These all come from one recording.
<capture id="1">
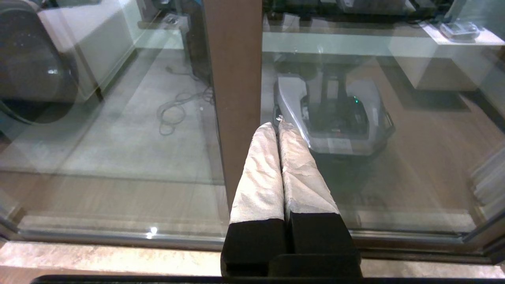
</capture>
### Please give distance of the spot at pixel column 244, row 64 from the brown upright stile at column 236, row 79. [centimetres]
About 2.8 centimeters.

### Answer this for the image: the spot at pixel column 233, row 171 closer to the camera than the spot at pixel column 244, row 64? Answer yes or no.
No.

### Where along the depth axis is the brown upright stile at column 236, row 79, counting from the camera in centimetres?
About 40.1 centimeters.

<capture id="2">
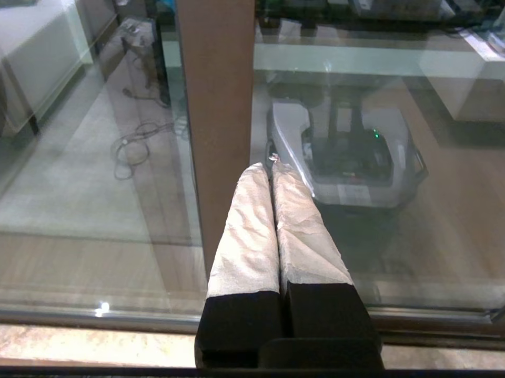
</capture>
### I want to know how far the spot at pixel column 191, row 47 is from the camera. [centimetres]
About 35.0 centimeters.

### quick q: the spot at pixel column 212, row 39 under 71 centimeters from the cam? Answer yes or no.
Yes.

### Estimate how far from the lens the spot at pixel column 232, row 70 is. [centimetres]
About 37.0 centimeters.

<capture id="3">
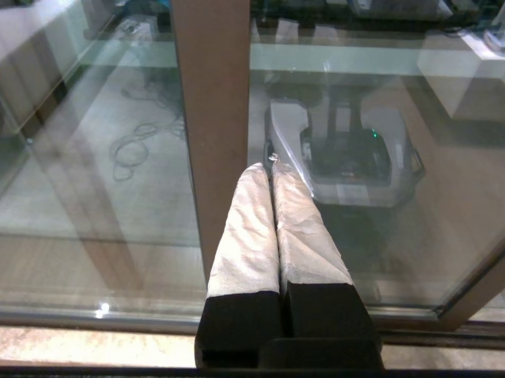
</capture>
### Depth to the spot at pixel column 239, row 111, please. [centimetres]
About 40.8 centimeters.

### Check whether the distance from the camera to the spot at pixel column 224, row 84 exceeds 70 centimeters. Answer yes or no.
No.

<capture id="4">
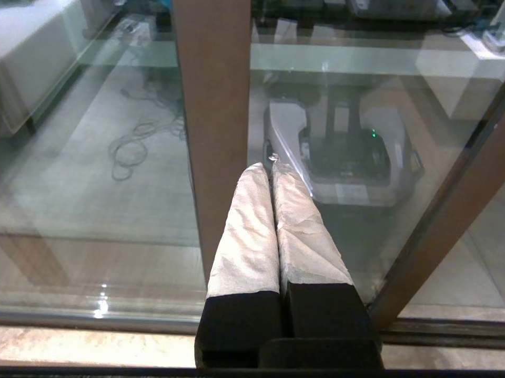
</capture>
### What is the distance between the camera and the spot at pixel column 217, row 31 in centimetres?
About 33.9 centimeters.

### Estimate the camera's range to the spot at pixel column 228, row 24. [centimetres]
About 33.5 centimeters.

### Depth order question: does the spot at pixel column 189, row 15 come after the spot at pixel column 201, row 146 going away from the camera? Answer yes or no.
No.

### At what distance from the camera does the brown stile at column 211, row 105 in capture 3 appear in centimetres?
About 40.0 centimeters.

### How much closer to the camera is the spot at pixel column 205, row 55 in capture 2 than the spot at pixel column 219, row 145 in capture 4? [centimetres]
8.7 centimeters.

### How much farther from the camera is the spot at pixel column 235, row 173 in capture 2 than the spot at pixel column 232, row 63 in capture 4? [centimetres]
11.6 centimeters.

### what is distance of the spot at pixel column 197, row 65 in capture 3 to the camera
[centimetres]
About 36.3 centimeters.

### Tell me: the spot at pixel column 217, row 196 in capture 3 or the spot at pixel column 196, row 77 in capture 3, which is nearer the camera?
The spot at pixel column 196, row 77 in capture 3.

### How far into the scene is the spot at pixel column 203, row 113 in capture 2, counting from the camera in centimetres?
About 41.0 centimeters.

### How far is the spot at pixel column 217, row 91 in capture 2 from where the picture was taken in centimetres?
About 38.9 centimeters.

